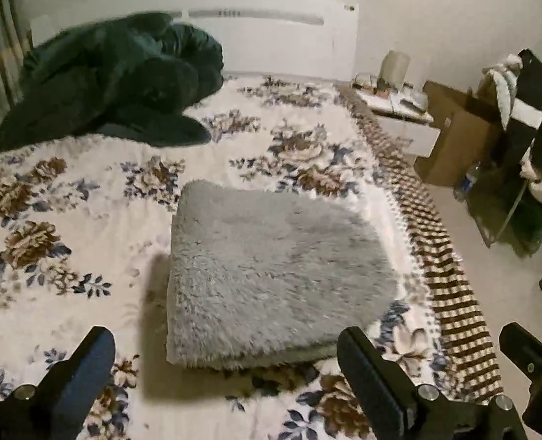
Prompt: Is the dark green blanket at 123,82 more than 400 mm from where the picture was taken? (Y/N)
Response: Y

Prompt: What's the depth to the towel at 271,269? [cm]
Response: roughly 37.9 cm

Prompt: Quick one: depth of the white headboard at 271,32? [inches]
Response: roughly 55.3 in

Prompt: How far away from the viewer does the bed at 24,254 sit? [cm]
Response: roughly 55.5 cm

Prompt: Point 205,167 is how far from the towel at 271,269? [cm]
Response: roughly 57.2 cm

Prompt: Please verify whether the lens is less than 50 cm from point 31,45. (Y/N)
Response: N

